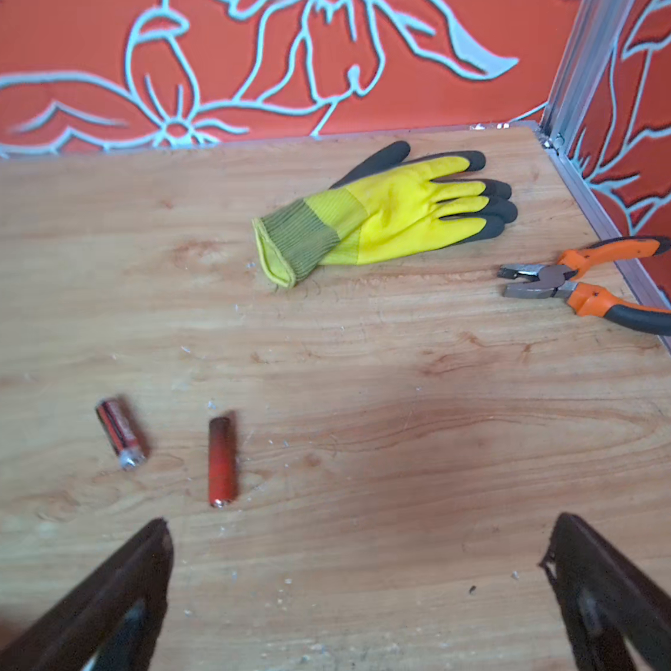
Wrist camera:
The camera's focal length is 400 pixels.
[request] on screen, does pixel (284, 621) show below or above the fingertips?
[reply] In the photo, pixel (284, 621) is below the fingertips.
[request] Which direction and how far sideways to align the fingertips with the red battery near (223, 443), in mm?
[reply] 91 mm to the left, approximately.
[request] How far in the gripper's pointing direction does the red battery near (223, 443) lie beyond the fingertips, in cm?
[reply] I'd say 12.5 cm.
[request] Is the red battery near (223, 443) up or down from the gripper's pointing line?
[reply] It's down.
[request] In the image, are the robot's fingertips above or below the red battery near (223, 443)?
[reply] In the image, the robot's fingertips are below the red battery near (223, 443).
